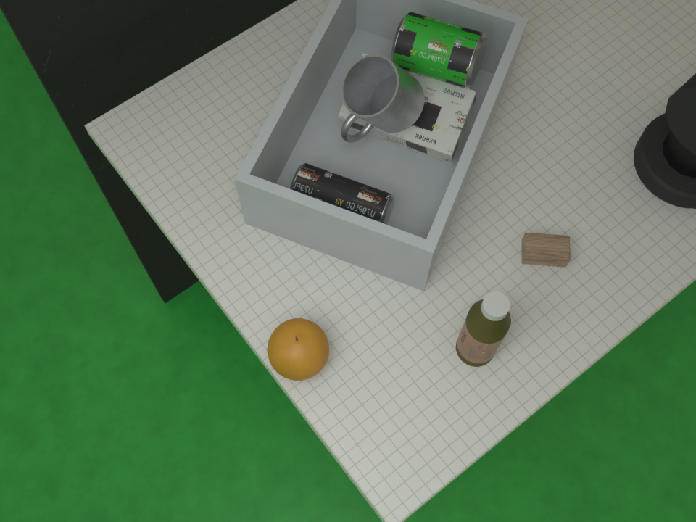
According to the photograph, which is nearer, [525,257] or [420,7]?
[525,257]

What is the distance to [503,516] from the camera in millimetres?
1822

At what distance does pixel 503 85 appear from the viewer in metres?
1.104

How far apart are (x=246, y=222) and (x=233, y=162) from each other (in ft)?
0.334

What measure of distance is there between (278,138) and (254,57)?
0.728ft

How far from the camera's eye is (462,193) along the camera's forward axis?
1.099 m

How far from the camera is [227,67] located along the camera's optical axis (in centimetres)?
121.2

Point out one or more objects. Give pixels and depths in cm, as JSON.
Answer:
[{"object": "bottle", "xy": [483, 329], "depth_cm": 91.7}, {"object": "mug", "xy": [375, 92], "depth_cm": 109.5}]

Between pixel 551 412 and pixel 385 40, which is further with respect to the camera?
pixel 551 412

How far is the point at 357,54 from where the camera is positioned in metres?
1.220

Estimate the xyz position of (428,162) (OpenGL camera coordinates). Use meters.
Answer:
(0.113, 0.139, -1.143)

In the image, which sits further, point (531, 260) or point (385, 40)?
point (385, 40)

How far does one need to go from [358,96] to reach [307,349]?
0.344m

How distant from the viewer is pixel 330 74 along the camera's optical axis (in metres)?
1.198

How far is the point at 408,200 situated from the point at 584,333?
0.960 feet

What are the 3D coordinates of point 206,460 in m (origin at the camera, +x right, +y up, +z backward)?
(-0.325, -0.460, -1.868)

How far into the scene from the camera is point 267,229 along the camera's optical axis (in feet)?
3.583

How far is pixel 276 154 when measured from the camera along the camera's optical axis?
107.9 cm
